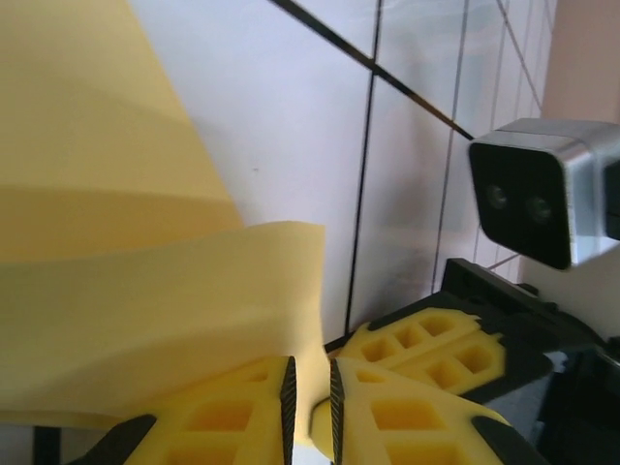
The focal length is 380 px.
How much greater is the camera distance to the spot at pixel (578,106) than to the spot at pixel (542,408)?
45 centimetres
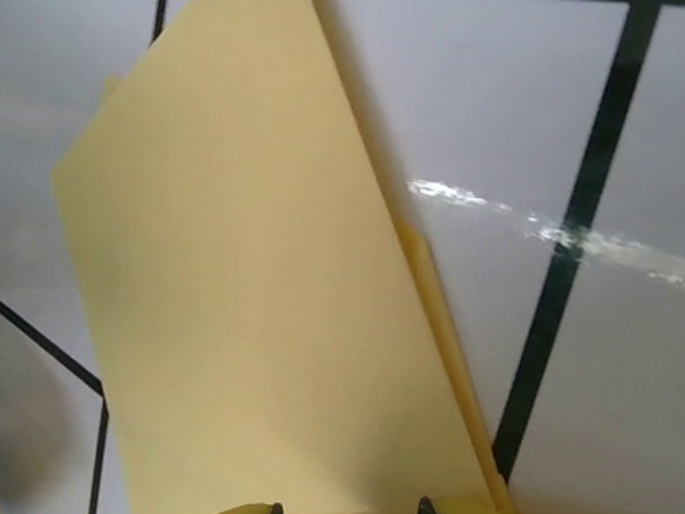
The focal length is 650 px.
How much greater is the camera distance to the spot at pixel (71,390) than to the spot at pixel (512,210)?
8 centimetres
